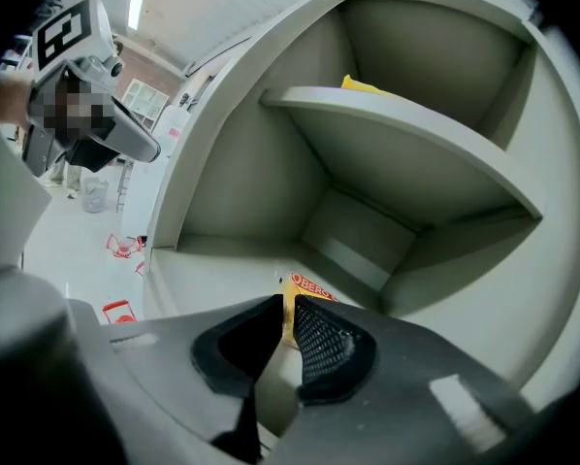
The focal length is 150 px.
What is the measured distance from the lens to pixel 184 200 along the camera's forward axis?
117 mm

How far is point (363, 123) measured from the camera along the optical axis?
107 mm

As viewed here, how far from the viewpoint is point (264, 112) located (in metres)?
0.149

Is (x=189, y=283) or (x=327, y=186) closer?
(x=189, y=283)

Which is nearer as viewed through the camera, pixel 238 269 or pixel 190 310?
pixel 190 310

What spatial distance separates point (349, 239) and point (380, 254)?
0.099 metres

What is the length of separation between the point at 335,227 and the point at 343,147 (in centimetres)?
28.6

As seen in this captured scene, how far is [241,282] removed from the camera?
15.6 centimetres

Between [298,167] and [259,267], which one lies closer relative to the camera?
[259,267]

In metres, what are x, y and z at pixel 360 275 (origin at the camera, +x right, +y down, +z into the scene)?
(0.203, 0.125, 0.395)

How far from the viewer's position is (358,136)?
132 mm

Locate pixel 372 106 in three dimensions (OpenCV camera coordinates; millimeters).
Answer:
(61, -91, 77)

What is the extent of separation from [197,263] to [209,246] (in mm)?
45

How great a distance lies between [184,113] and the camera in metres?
0.891

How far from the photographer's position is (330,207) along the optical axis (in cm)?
44.6

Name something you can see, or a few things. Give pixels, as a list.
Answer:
- packet (309, 288)

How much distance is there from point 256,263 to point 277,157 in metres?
0.165

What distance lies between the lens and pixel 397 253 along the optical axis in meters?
0.349
